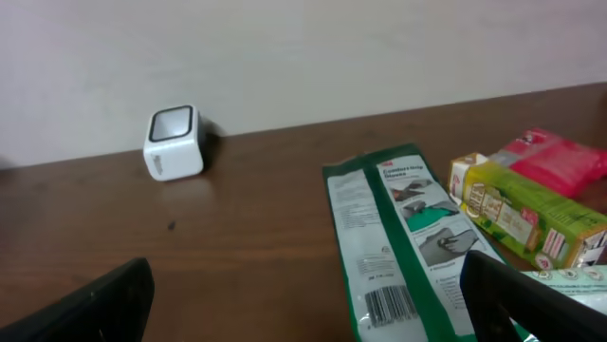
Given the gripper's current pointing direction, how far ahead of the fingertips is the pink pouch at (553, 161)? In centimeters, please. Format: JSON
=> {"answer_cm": 24.1}
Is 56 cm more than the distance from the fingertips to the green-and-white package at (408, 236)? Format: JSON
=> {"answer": true}
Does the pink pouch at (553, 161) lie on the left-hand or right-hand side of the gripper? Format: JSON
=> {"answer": "right"}
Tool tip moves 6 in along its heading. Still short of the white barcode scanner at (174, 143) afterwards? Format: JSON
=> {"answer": true}
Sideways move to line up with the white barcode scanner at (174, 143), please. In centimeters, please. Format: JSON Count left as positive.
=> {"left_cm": 20.0}
